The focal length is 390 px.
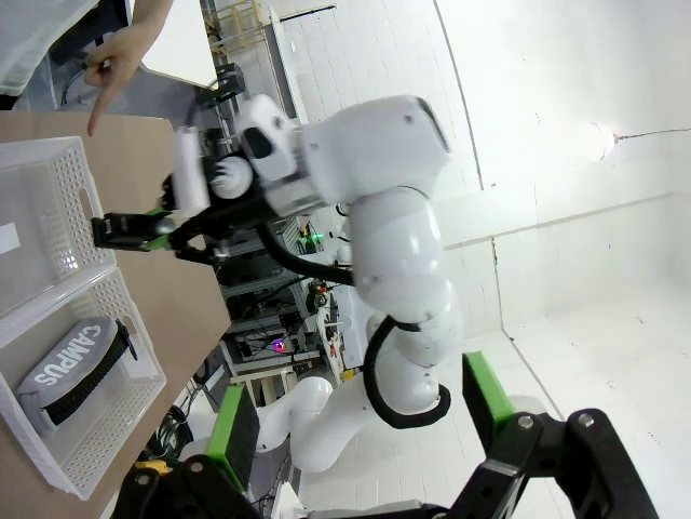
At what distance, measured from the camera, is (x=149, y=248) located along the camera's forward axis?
1.411ft

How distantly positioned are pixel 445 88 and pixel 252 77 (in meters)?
1.88

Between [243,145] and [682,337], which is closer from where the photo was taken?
[243,145]

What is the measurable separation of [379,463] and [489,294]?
216.9cm

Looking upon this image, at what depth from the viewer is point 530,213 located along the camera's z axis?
365.9 centimetres

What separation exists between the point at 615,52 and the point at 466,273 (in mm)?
2936

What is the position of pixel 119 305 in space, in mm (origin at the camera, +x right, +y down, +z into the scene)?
(-365, 64, 554)

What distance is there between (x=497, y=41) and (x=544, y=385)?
3.18 meters

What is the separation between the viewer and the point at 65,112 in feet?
1.71

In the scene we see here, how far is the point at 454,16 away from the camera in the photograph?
309.7 centimetres

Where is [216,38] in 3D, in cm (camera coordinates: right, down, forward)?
(-125.4, -218.3, 319.0)

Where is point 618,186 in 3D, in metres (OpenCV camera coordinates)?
(2.895, -0.843, 3.423)

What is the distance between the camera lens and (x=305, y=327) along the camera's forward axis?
2.88 meters

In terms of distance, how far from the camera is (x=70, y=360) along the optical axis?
1.391ft

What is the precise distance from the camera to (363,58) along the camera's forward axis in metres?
3.34

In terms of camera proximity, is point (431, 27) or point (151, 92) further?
point (431, 27)

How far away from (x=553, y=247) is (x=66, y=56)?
14.163 ft

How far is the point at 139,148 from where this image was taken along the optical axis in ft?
2.51

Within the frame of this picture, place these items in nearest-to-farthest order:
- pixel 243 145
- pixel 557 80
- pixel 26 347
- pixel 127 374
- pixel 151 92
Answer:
1. pixel 243 145
2. pixel 26 347
3. pixel 127 374
4. pixel 151 92
5. pixel 557 80

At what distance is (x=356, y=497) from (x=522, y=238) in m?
2.90

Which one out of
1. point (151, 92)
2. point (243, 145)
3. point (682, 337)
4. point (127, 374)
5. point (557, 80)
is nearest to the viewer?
point (243, 145)

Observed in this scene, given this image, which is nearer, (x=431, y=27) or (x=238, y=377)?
(x=238, y=377)

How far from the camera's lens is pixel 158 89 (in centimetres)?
246.2
